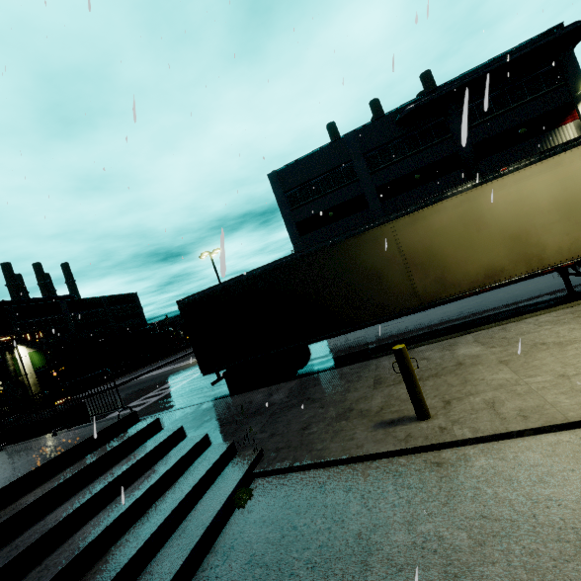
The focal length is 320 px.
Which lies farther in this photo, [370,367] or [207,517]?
[370,367]

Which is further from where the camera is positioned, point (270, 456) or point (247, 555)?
point (270, 456)

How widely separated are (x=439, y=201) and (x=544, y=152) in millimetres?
2482

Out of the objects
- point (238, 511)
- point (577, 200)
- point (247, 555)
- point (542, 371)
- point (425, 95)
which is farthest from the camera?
point (425, 95)

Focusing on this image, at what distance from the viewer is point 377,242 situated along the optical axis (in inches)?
358

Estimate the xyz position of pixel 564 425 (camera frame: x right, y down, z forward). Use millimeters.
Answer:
(3267, 1614, 3858)

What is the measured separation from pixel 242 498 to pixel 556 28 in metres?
36.2

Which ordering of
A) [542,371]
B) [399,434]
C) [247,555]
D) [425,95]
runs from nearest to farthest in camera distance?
1. [247,555]
2. [399,434]
3. [542,371]
4. [425,95]

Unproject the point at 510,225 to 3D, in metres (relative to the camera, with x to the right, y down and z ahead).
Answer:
(5.52, -1.62, 8.16)

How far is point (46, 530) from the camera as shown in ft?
11.9

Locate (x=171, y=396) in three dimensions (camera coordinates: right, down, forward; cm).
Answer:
(-631, 562, 1642)

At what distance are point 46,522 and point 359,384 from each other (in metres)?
6.05

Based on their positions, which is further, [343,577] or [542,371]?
[542,371]

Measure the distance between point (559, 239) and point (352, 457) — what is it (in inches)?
294

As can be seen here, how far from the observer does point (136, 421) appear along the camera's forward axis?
6.33 m

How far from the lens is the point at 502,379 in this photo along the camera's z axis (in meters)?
5.43

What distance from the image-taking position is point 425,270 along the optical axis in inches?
346

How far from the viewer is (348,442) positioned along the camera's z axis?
5.10 meters

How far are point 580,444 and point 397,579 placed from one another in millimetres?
2562

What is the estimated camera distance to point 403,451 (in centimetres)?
442

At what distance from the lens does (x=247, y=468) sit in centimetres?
505

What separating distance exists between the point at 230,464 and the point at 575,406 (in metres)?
5.05

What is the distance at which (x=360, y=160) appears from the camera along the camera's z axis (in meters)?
29.1
